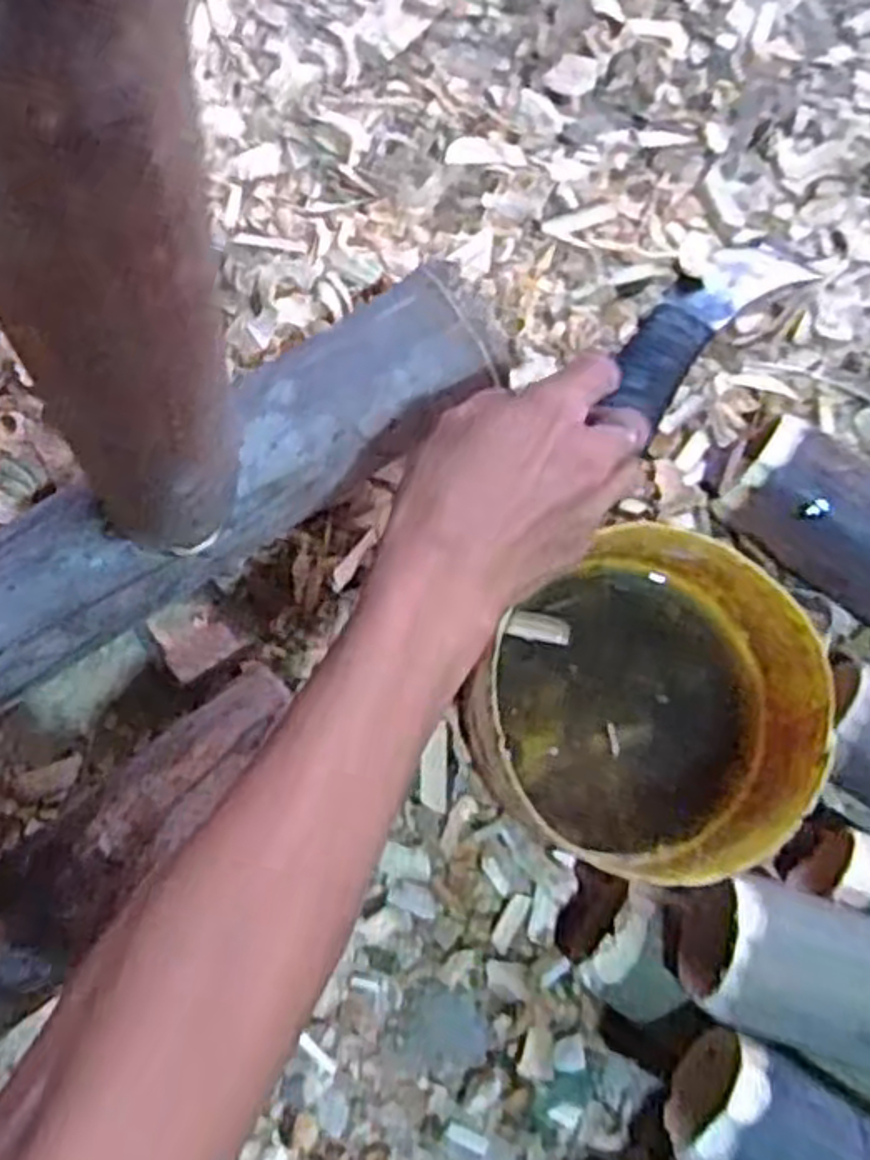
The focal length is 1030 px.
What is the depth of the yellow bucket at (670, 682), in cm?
49.7
